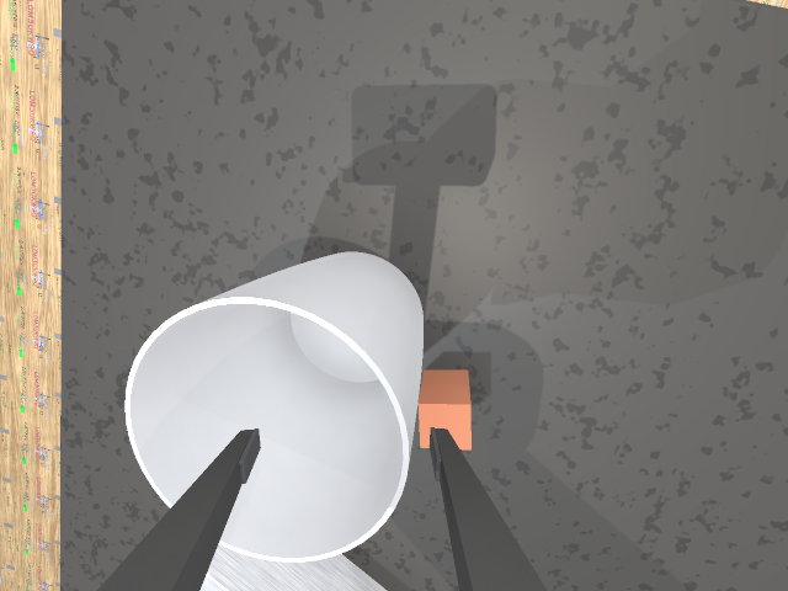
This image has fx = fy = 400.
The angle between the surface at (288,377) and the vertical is 3 degrees.
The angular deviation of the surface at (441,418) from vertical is 90 degrees.
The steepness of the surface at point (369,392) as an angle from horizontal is 86 degrees.
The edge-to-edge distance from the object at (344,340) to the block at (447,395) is 7 mm.
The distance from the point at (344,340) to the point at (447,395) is 101 mm.
